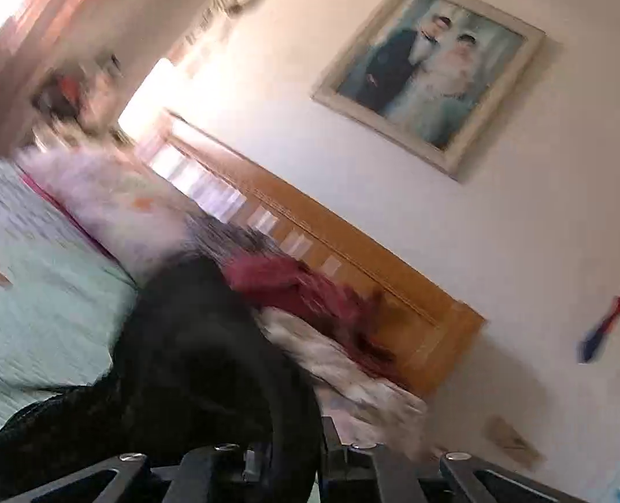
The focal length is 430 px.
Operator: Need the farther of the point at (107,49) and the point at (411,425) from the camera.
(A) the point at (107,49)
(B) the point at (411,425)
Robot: A
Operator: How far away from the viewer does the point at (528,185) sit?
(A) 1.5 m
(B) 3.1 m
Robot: A
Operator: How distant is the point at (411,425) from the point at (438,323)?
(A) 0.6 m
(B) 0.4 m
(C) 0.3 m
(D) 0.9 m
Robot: B
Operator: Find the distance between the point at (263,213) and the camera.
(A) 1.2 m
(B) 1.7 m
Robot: B
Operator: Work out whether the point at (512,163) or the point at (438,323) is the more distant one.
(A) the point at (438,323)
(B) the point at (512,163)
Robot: B
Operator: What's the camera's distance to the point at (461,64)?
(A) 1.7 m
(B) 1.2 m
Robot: A
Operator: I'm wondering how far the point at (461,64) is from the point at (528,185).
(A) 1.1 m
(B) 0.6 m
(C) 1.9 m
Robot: B
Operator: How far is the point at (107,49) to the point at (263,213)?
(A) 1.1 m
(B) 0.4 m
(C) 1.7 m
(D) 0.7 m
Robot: C
